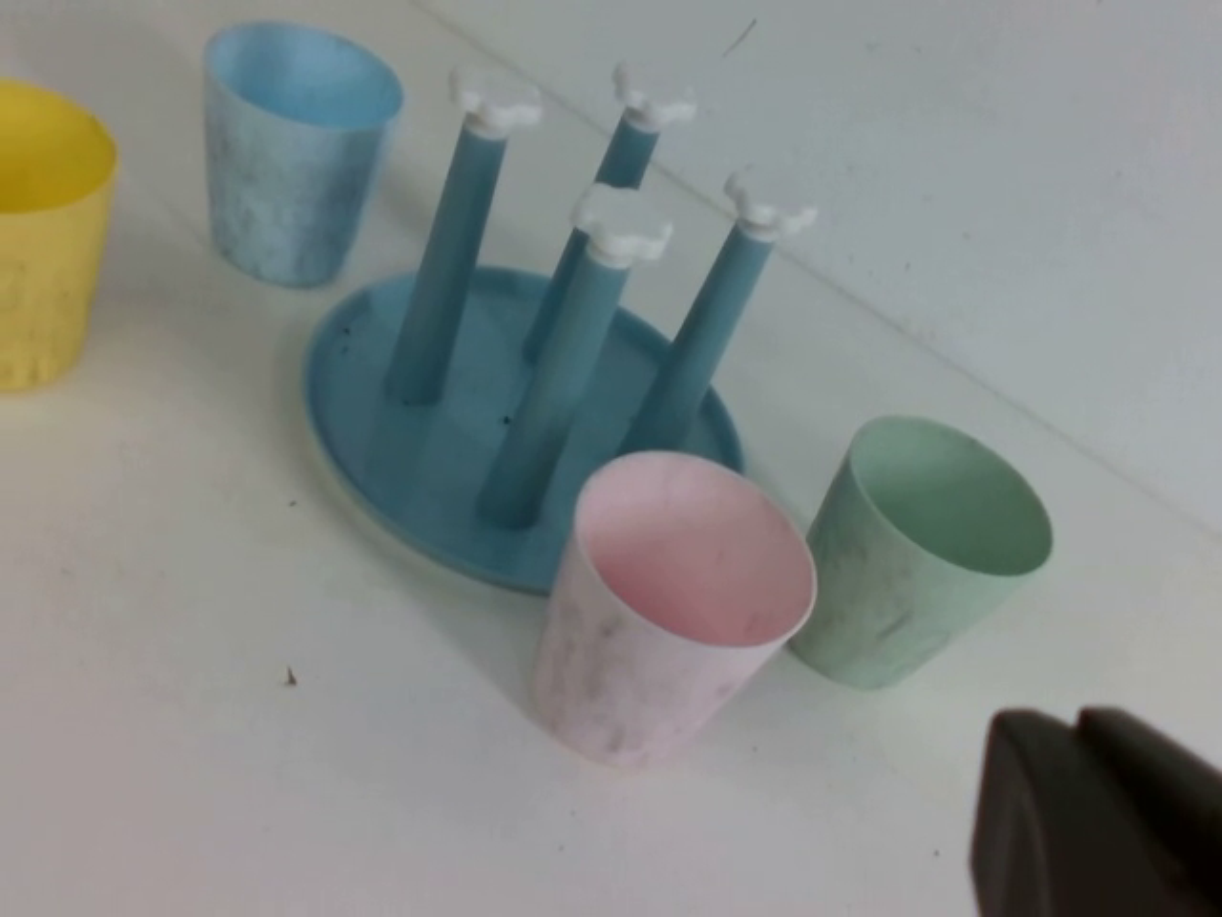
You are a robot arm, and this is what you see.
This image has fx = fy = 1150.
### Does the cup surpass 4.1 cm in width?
Yes.

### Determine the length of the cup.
10.4 cm.

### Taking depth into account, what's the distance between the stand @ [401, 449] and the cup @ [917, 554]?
19.9 cm.

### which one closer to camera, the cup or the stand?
The cup.

